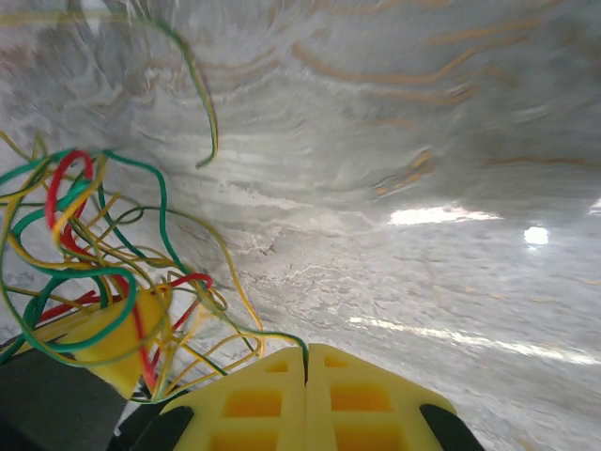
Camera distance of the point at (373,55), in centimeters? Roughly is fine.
9cm
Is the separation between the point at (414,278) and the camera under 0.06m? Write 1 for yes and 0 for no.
0
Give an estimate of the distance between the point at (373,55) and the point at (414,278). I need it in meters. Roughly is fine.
0.07m
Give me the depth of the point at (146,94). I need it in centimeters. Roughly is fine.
16cm
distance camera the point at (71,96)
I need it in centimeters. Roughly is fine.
21cm
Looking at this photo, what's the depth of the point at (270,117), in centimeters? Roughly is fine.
13cm
